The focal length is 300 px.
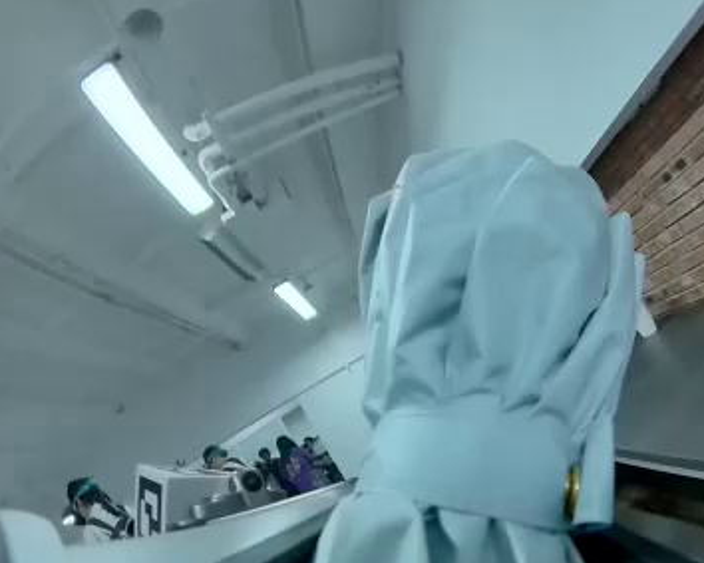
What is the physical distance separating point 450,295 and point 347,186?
3343 mm

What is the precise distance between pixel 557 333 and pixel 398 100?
92.64 inches

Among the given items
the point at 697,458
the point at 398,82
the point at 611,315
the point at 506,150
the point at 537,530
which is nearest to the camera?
the point at 537,530

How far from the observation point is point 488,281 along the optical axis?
8.6 cm

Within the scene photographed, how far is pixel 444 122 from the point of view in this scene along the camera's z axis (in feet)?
5.356

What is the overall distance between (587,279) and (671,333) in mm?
1048

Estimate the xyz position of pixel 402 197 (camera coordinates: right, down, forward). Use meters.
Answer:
(0.017, -0.030, 0.109)

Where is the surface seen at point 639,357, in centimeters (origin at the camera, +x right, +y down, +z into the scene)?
(85.1, 19.1, 61.1)

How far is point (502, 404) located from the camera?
0.070m

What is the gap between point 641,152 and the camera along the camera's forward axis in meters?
0.724

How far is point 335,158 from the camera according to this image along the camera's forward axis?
2889 mm

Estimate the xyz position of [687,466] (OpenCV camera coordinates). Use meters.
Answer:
(0.429, 0.230, 0.180)

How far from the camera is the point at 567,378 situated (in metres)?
0.069

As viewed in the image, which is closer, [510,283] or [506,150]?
[510,283]

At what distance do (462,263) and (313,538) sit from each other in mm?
92

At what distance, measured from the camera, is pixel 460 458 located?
0.065 m

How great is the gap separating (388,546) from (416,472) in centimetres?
2.0

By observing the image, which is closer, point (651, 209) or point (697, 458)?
point (697, 458)

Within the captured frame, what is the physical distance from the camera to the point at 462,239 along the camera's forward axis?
0.311 feet

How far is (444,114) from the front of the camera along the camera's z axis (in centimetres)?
160.3

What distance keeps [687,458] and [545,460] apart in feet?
1.425

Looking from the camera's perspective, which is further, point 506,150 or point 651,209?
point 651,209

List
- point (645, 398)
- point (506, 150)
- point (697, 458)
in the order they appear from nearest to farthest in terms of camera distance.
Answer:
point (506, 150) → point (697, 458) → point (645, 398)
